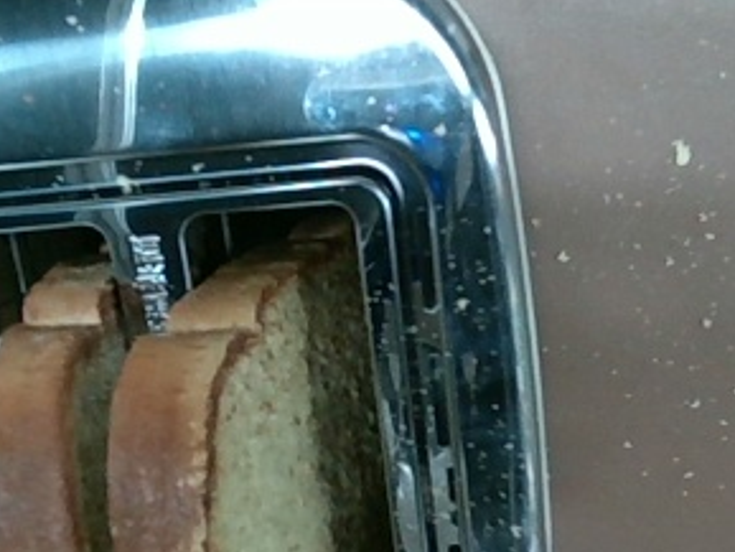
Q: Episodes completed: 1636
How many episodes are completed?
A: 1636 episodes are completed.
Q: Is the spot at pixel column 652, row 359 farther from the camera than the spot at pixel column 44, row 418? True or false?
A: True
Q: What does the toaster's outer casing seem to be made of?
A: It seems to be made of shiny metal.
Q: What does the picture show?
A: Slices of bread sit in the slots of a shiny toaster on a brownish surface scattered with crumbs.
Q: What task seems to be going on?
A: Bread seems to be being toasted.
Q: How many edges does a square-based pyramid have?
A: Eight edges
